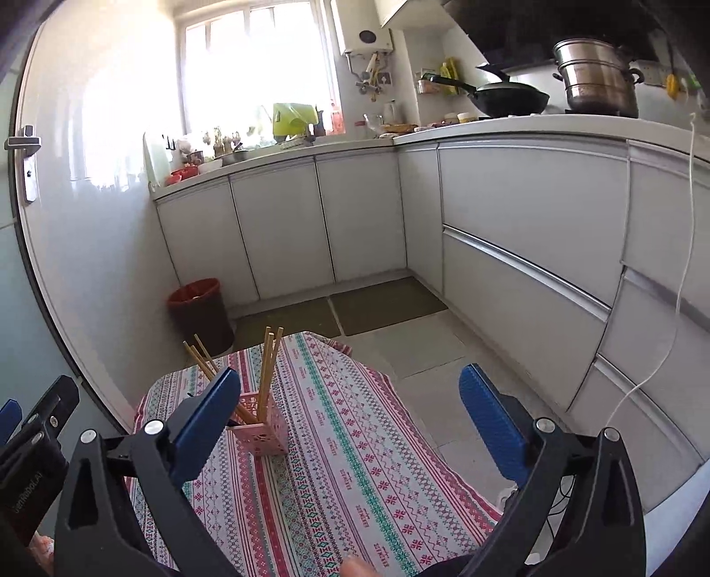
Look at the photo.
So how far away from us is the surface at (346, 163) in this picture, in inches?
about 46.0 inches

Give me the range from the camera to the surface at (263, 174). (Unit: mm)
about 1101 millimeters

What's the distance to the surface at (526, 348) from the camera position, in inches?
about 26.3 inches

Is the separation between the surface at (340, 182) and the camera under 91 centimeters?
no

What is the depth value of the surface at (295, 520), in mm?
about 292 millimeters

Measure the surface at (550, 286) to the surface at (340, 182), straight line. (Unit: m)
about 0.987 meters

